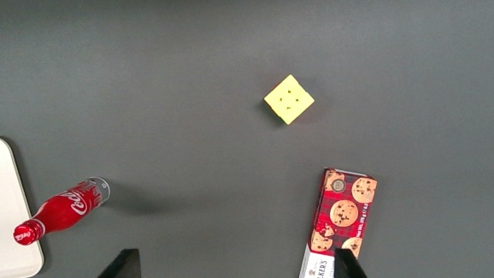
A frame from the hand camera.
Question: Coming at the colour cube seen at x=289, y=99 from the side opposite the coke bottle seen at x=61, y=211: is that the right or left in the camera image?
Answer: right

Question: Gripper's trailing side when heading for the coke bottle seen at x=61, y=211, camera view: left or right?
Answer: right

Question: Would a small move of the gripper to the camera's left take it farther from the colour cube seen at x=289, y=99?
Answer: yes

